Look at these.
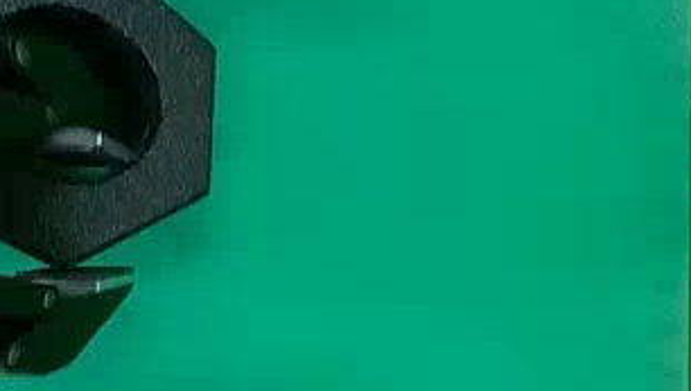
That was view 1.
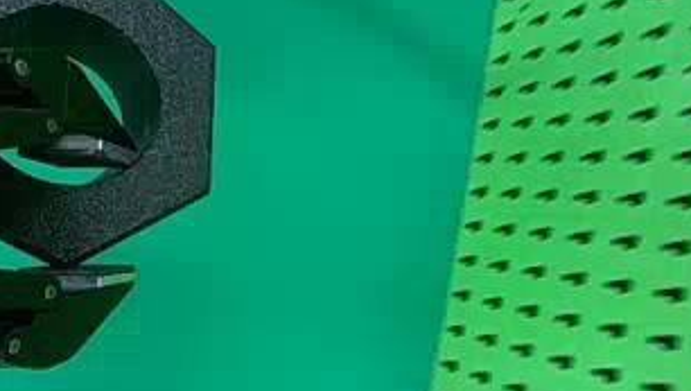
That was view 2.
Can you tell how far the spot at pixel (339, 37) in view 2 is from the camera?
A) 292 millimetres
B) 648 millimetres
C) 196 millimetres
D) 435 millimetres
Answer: B) 648 millimetres
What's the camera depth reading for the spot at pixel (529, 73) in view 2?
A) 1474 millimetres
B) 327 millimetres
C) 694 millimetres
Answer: C) 694 millimetres
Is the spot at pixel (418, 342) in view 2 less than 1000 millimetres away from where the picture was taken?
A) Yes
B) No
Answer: A) Yes
